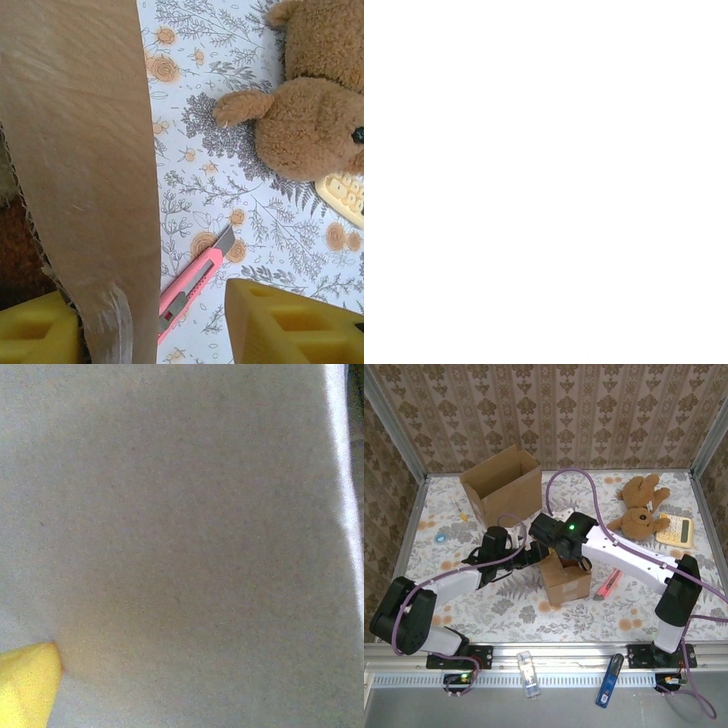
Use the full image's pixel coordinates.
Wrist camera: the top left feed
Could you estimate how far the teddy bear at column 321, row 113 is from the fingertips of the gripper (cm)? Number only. 27.1
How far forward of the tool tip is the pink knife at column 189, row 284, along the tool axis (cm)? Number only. 16.6
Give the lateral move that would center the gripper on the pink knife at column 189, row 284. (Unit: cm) right: 2.8
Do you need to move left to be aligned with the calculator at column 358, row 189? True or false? false
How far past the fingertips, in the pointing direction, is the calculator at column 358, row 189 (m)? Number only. 0.298
